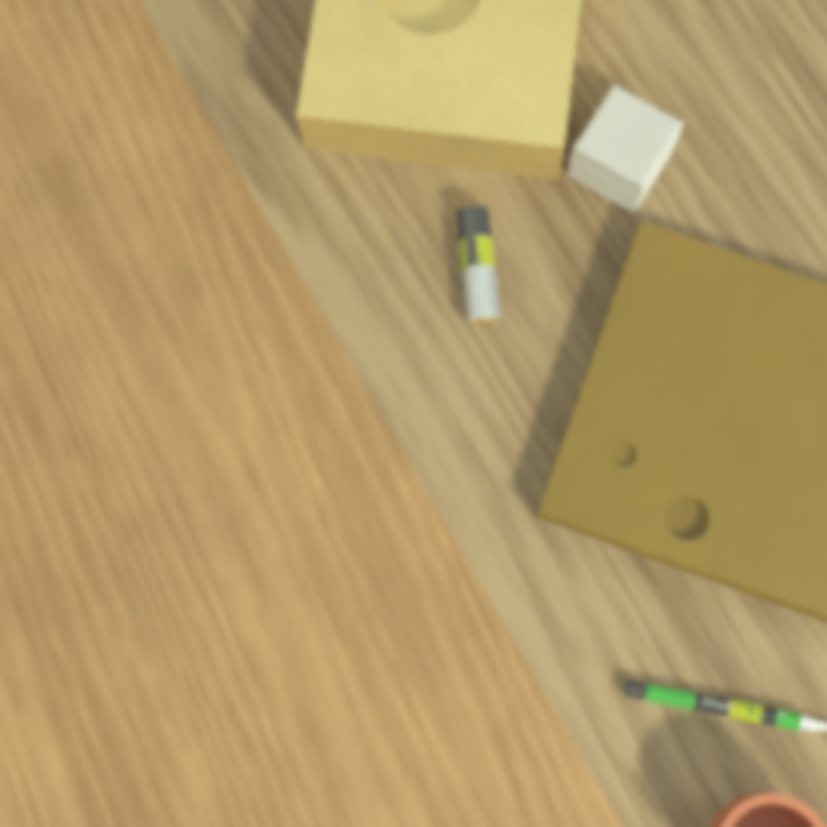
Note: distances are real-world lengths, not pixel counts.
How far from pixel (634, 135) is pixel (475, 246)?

0.081 m

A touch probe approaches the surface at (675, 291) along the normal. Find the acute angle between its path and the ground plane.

90 degrees

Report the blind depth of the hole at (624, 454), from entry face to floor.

0.003 m

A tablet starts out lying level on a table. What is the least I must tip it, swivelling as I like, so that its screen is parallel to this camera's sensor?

12 degrees

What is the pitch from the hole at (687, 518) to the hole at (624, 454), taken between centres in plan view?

0.036 m

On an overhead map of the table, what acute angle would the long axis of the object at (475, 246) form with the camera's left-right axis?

84 degrees

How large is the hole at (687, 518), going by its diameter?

0.018 m

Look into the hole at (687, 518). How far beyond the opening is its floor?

0.005 m

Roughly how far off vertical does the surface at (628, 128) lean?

90 degrees

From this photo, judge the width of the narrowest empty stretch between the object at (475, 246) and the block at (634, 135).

0.039 m

